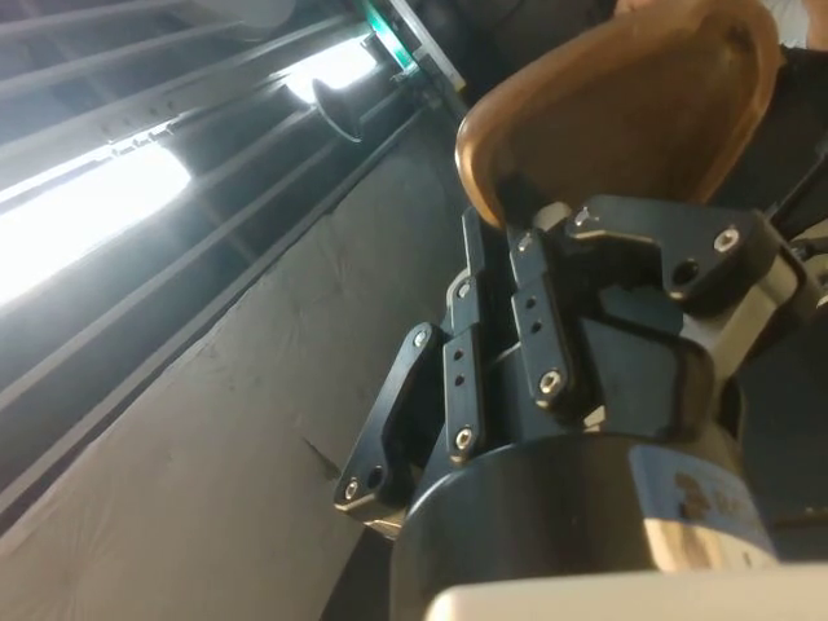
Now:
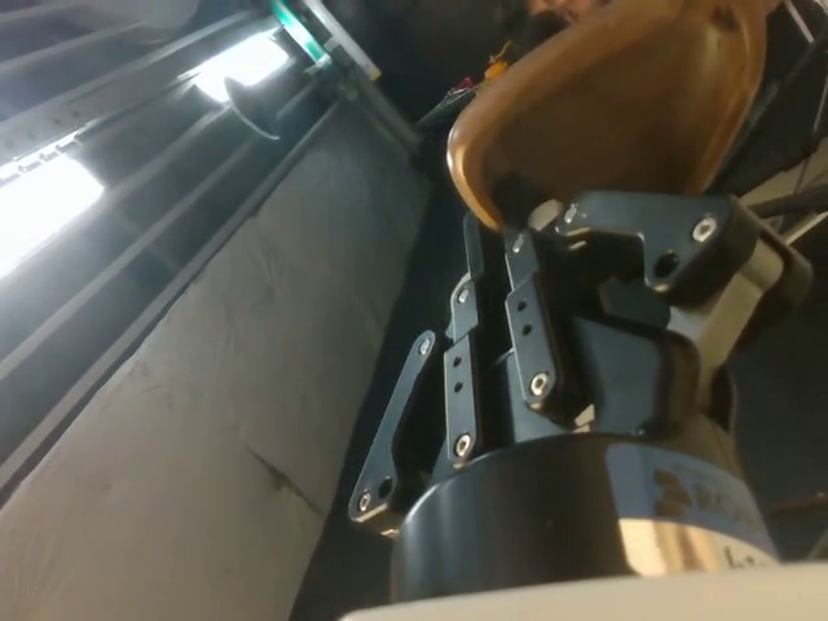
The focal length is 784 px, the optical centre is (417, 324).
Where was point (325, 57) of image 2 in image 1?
[412, 65]
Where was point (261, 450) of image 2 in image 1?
[315, 441]
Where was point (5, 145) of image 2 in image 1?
[102, 129]
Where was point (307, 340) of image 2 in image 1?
[369, 339]
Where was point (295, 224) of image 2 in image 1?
[368, 225]
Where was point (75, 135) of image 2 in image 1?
[168, 124]
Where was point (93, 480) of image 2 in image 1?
[155, 451]
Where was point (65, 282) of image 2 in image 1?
[146, 263]
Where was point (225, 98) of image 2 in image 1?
[313, 100]
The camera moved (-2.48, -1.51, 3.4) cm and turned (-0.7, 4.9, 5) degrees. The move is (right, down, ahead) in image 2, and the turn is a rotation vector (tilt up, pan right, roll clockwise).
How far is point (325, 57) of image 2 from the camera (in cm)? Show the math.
Match in image 1: (412, 65)
Lens distortion: small
Corrected for the turn = (412, 65) rotated by (0.7, -4.9, -5) degrees = (321, 57)
Shift in x = 321 − 325 = -4 px, too small to triangulate
Depth ≈ 412.0 cm
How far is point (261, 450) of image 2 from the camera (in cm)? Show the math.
Match in image 1: (315, 441)
Lens distortion: small
Corrected for the turn = (315, 441) rotated by (0.7, -4.9, -5) degrees = (257, 444)
Shift in y = 444 − 450 = -6 px, too small to triangulate
Depth ≈ 243.3 cm
